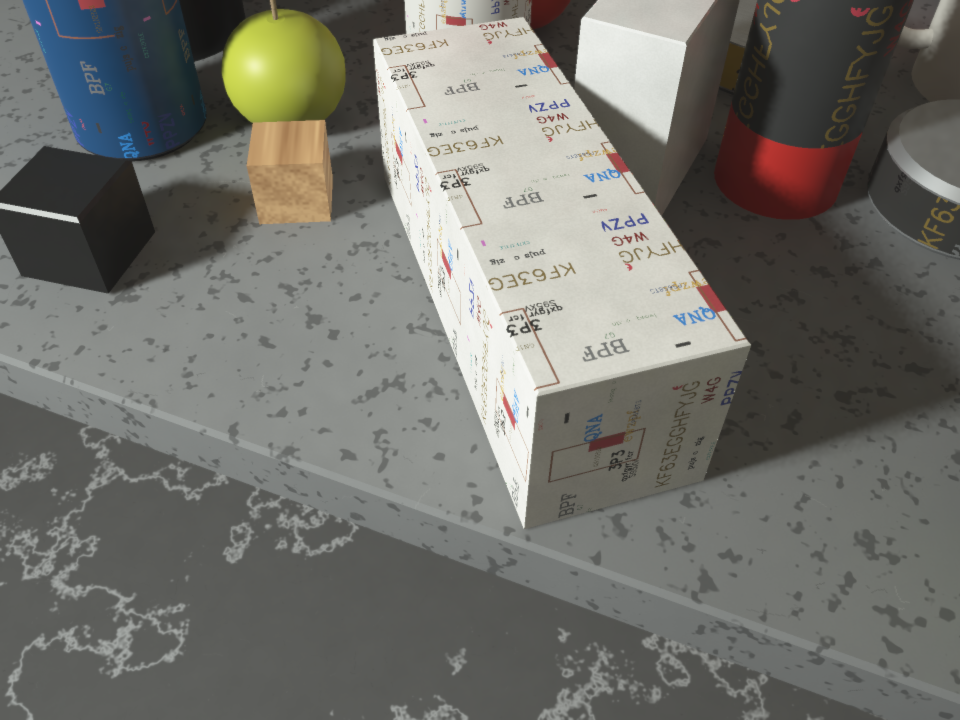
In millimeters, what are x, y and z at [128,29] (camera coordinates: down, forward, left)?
(-145, 396, 155)

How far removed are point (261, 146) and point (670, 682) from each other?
1023 mm

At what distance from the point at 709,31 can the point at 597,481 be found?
19.7cm

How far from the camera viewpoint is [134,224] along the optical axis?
0.392 meters

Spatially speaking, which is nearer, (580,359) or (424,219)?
(580,359)

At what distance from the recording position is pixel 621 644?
1238 millimetres

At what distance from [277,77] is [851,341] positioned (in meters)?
0.283

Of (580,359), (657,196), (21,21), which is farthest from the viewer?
(21,21)

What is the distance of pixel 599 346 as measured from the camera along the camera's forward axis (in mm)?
268

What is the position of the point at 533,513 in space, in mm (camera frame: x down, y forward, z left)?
(52, 304, -18)

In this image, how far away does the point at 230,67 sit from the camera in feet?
1.412

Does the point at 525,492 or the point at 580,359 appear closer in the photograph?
the point at 580,359

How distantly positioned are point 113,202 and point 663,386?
242 mm

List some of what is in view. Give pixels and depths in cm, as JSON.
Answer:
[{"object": "cube", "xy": [74, 218], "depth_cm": 35.4}]

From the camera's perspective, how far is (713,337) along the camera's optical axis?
0.271 meters

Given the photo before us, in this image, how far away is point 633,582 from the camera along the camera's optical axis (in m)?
0.299

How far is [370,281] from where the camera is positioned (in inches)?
15.43

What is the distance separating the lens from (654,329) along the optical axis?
0.273 meters
